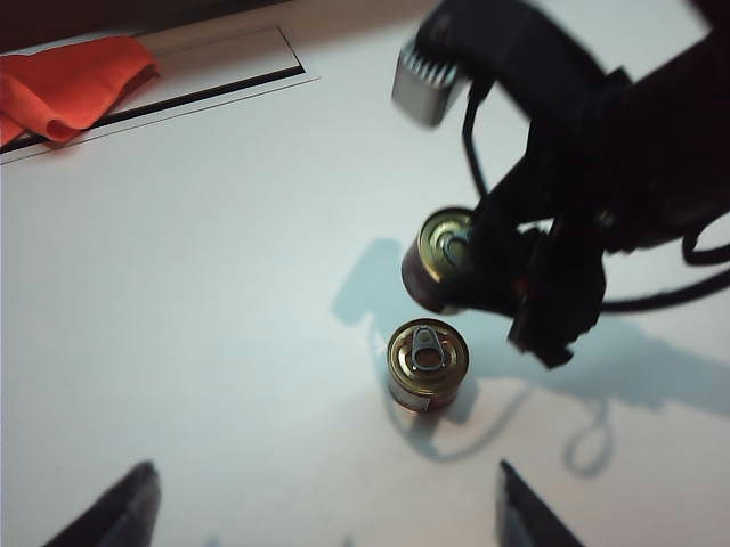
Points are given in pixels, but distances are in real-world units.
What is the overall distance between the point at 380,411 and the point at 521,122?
1.070 ft

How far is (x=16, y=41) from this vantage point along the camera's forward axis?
0.543m

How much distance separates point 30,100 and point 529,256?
19.25 inches

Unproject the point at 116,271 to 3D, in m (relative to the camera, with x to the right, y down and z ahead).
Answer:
(-0.208, -0.003, 0.421)

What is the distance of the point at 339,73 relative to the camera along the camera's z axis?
56.0 centimetres

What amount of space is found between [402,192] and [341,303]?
4.99 inches

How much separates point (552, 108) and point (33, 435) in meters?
0.375

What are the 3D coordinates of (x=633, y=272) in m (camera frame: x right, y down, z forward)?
(0.208, -0.002, 0.419)

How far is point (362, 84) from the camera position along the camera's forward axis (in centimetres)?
54.9

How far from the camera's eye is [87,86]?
0.519m

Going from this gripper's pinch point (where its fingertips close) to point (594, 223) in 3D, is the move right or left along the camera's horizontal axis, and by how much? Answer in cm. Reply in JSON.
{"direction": "right", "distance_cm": 9.4}

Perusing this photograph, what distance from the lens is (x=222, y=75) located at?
1.829 feet

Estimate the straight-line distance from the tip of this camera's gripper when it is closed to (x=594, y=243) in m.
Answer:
0.150

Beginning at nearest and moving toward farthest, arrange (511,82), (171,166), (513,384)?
(511,82), (513,384), (171,166)

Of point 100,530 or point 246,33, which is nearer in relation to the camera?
point 100,530

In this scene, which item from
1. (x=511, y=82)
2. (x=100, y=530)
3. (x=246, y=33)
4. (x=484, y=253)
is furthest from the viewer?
(x=246, y=33)

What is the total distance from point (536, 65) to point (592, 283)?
0.084 meters

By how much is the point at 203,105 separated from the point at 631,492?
0.501 m

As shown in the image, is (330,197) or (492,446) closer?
(492,446)

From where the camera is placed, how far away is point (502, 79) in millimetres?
192

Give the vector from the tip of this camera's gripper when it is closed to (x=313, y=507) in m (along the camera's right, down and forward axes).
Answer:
(-0.029, 0.108, 0.230)

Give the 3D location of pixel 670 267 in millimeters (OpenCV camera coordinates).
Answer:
(239, -6, 421)

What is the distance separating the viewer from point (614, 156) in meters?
0.191

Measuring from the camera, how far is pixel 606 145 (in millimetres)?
191

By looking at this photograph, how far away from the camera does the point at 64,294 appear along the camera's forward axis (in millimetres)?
409

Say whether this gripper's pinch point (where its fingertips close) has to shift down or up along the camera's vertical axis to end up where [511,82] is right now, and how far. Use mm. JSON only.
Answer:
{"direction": "up", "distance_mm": 109}
